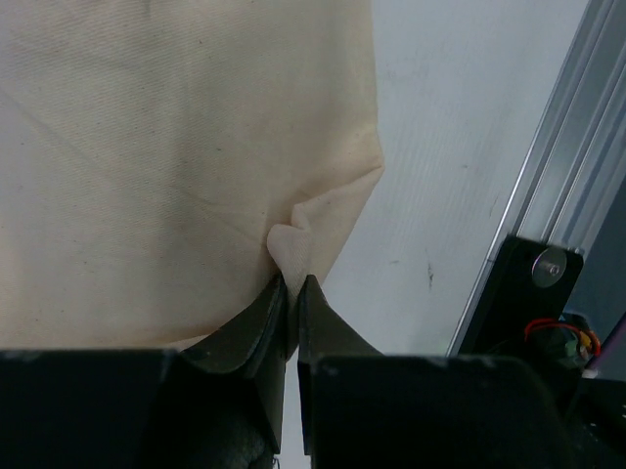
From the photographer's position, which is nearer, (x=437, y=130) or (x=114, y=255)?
(x=114, y=255)

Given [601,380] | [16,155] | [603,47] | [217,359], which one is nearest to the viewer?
[217,359]

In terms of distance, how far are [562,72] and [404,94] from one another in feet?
0.351

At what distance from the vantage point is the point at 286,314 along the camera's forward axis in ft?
0.367

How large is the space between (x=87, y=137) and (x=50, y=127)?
0.015 meters

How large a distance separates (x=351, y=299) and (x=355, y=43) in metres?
0.141

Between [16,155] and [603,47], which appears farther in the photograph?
[603,47]

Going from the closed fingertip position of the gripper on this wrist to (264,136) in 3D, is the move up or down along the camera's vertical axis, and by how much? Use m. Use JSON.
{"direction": "up", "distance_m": 0.066}

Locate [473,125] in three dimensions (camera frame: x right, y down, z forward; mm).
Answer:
(95, -66, 223)

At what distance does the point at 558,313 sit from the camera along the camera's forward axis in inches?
11.31

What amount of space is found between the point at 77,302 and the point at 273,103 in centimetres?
13.4

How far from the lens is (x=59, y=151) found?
0.166 metres

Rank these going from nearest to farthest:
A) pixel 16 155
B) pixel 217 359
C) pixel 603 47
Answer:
1. pixel 217 359
2. pixel 16 155
3. pixel 603 47

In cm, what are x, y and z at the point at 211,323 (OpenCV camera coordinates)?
(-5.2, 4.4, 20.1)

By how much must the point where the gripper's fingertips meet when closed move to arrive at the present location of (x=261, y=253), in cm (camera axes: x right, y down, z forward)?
(-2.0, -1.0, 4.8)

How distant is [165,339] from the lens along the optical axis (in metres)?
0.198

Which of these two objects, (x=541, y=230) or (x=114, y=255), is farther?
(x=541, y=230)

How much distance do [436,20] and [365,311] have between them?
0.168 m

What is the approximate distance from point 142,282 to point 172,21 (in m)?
0.120

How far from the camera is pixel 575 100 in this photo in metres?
0.238

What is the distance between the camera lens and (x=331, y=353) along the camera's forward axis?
76 mm

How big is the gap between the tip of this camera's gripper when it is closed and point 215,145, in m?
0.079

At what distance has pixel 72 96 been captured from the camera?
161mm

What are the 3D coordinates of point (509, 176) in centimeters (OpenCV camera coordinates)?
(12.5, -3.9, 24.1)

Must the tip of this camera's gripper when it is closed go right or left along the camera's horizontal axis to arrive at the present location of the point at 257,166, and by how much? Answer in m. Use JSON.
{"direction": "left", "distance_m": 0.021}

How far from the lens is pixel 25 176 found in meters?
0.166

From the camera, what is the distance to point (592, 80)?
0.236 meters
